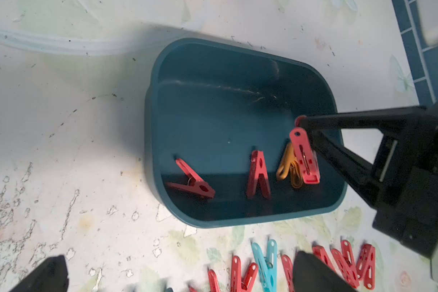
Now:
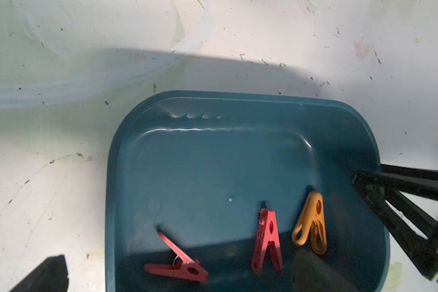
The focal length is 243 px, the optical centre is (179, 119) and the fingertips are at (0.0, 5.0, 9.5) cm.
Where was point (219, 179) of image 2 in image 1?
[220, 125]
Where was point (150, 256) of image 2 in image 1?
[168, 178]
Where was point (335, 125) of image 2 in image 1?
[304, 84]
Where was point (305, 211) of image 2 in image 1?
[285, 155]
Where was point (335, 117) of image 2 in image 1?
[303, 76]
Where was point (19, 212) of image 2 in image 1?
[69, 133]
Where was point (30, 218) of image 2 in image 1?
[77, 139]
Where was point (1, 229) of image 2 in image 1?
[55, 144]
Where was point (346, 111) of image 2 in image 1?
[313, 72]
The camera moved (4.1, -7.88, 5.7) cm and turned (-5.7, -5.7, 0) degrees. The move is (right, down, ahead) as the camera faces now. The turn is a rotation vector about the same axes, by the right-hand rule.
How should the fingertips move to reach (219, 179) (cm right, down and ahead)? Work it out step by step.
Match in image 1: (220, 125)
Lens distortion: small
Without the rotation = (220, 125) rotated by (5.7, 5.7, 0) degrees = (246, 101)
Disparity in y = 101 - 179 = -78 px
Pixels from centre = 101 - 119 = -18 px
Depth = (focal length * move down - pixels from centre * move ahead) / disparity = (243 * (-7.88) - (-18) * 5.7) / (-78) = (-1914.84 - (-102.6)) / (-78) = -1812.24 / (-78) = 23.2 cm
Right of the camera ~ 3.8 cm
Down from the camera ~ 5.3 cm
From the fingertips = (right, down, depth) - fingertips = (3.8, 5.3, 23.2) - (0.0, 5.0, 9.5) = (3.8, 0.3, 13.7) cm
Between the fingers? no
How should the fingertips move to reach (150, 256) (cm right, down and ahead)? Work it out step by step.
Match in image 1: (168, 178)
Lens distortion: small
Without the rotation = (168, 178) rotated by (5.7, 5.7, 0) degrees = (192, 153)
Disparity in y = 153 - 256 = -103 px
Pixels from centre = 153 - 119 = 34 px
Depth = (focal length * move down - pixels from centre * move ahead) / disparity = (243 * (-7.88) - 34 * 5.7) / (-103) = (-1914.84 - 193.8) / (-103) = -2108.64 / (-103) = 20.5 cm
Right of the camera ~ -2.4 cm
Down from the camera ~ 10.8 cm
From the fingertips = (right, down, depth) - fingertips = (-2.4, 10.8, 20.5) - (0.0, 5.0, 9.5) = (-2.4, 5.8, 11.0) cm
Between the fingers? no
